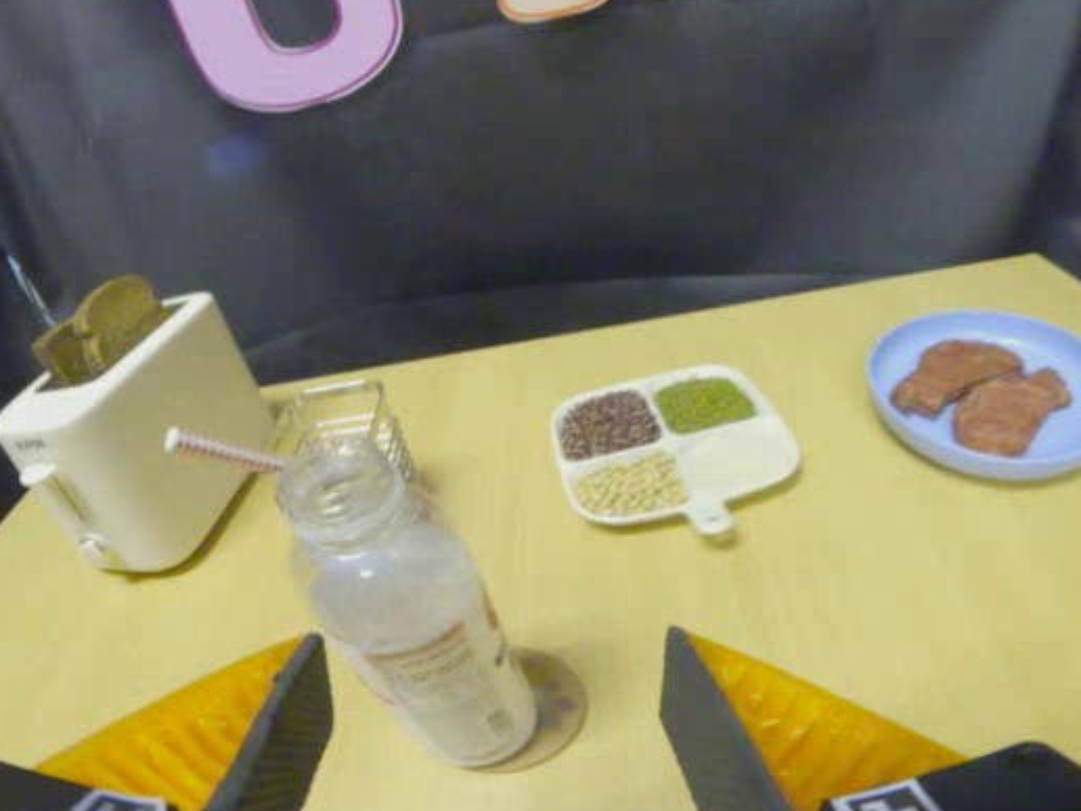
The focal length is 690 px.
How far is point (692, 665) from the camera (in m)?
0.13
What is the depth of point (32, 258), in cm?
85.1
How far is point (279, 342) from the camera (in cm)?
90.1
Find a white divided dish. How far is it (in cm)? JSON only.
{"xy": [732, 457], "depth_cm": 43.4}
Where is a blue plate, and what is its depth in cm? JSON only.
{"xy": [1075, 432], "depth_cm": 34.7}
